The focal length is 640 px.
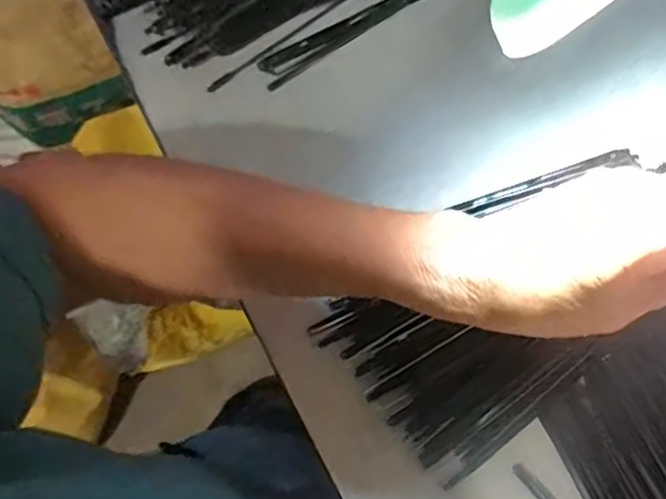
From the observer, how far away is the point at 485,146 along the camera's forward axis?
14.76 inches

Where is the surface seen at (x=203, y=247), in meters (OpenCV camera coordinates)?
(-0.049, 0.000, 0.282)

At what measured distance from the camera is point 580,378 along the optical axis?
29.9 cm

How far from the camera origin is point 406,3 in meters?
0.405

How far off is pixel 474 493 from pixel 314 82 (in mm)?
254

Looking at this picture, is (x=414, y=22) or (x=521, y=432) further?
(x=414, y=22)

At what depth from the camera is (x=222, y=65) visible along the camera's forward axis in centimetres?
41.5

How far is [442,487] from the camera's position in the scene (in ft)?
0.998

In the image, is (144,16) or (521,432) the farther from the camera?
(144,16)

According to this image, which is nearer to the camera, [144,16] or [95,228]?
[95,228]

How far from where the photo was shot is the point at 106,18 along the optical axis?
44.2 cm

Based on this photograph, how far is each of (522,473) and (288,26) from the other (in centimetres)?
29.7

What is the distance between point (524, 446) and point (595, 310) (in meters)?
0.105

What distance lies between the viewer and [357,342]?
33.4 cm

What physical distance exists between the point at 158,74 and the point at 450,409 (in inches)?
10.51

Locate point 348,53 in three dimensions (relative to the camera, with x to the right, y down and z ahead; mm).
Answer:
(14, -118, 401)

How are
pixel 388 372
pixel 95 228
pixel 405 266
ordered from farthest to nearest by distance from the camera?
pixel 388 372
pixel 95 228
pixel 405 266

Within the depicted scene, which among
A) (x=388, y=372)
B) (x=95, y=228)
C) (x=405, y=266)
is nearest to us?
(x=405, y=266)

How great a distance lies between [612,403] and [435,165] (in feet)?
0.566

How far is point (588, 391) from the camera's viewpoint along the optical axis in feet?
0.974

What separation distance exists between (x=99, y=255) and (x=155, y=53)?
18.9 centimetres

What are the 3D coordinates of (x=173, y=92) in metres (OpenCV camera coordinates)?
(-0.089, -0.092, 0.420)

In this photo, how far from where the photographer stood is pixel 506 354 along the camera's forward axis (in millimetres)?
307
